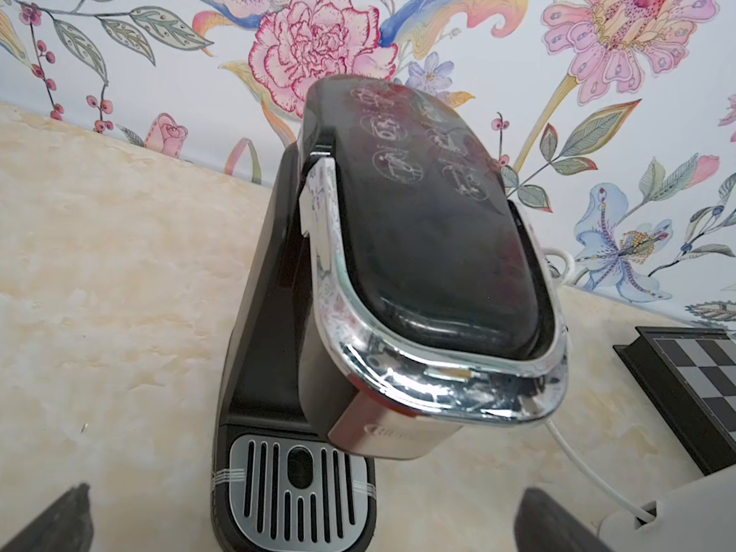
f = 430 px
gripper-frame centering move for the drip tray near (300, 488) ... 0.1 in left / 6.8 in down.
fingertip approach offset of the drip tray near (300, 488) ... 5.5 in.
